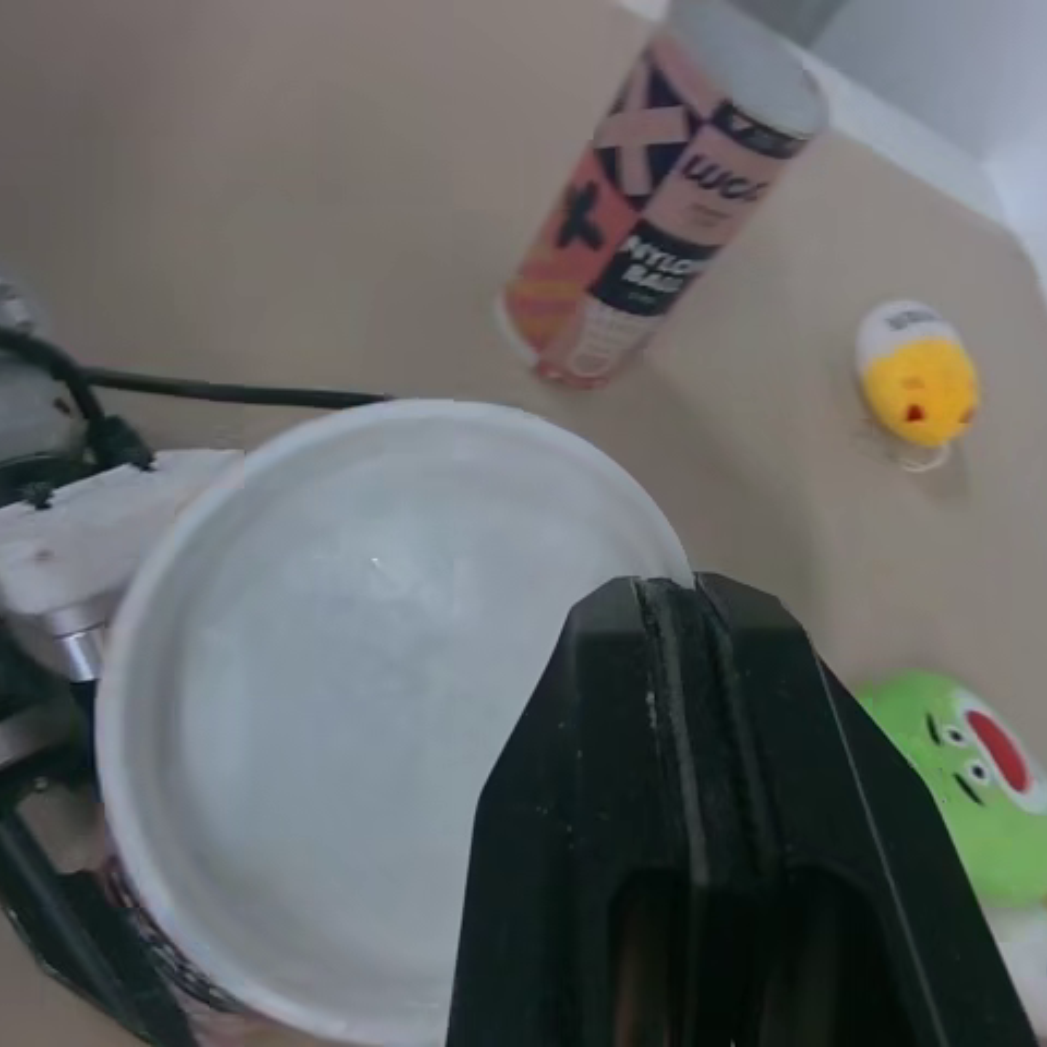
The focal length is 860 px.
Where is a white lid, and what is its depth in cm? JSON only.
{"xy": [334, 638], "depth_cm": 10.5}
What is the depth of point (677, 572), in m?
0.104
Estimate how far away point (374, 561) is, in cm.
10.6
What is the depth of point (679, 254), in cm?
33.4
